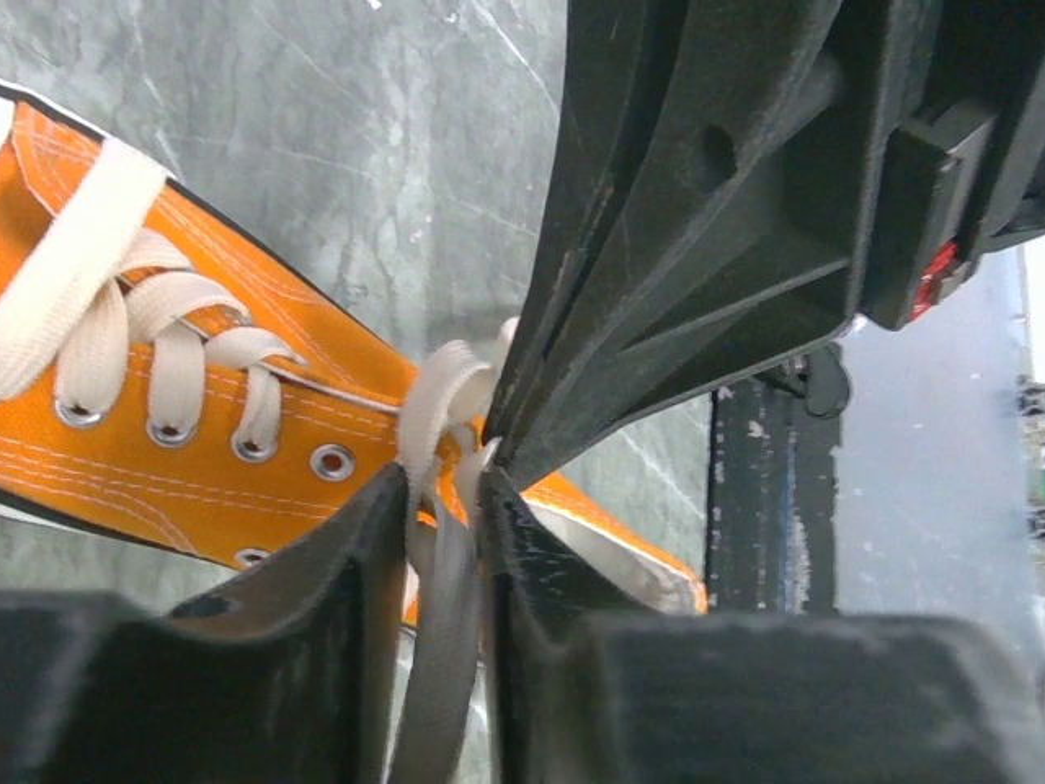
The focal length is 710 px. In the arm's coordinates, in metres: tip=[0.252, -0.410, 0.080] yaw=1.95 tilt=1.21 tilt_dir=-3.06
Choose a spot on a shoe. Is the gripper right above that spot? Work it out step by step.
Shoe: at (72, 366)
Where the gripper would land: (440, 479)
Gap right in the image ≈ -0.068 m
Gap up in the image ≈ 0.018 m
Image right, in the arm's axes = (cos(yaw), sin(yaw)) = (cos(1.95), sin(1.95)) = (-0.370, 0.929)
Image up, in the arm's axes = (-sin(yaw), cos(yaw)) = (-0.929, -0.370)
Move = gap right × image right + gap up × image up = -0.068 × (-0.370, 0.929) + 0.018 × (-0.929, -0.370) = (0.008, -0.070) m
Target = tip + move = (0.252, -0.410) + (0.008, -0.070) = (0.260, -0.480) m
Length of the move = √(0.008² + (-0.070)²) = 0.070 m
Lined up (within 0.02 m)? 0.070 ≥ 0.02, so no
